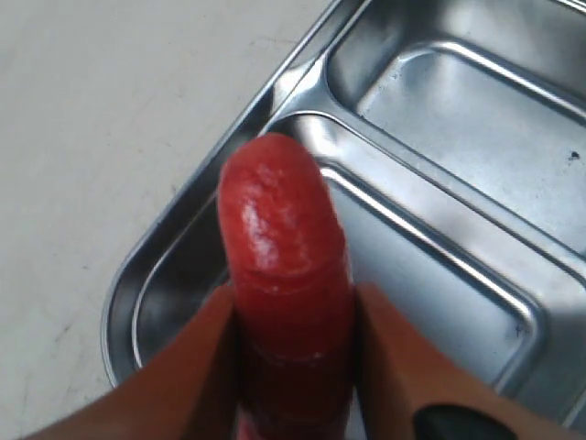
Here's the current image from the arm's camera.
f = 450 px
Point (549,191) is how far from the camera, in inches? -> Around 7.9 inches.
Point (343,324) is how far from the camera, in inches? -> Around 3.8 inches.
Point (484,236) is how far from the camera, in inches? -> Around 6.8 inches.
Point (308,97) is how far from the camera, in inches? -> Around 7.2 inches.
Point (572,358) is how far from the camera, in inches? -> Around 6.2 inches.
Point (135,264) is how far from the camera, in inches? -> Around 6.7 inches.
